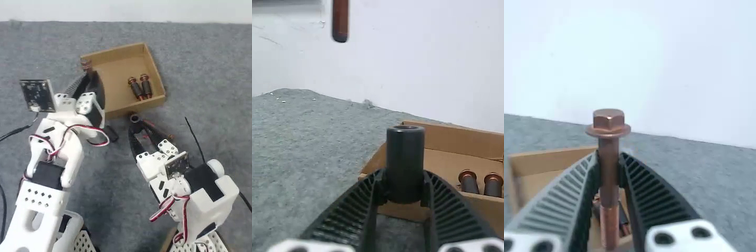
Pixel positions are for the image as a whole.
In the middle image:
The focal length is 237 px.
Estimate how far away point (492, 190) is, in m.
0.243
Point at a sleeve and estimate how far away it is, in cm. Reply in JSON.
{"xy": [405, 163], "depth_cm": 11.2}
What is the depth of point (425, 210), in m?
0.214
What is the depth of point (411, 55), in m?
0.482
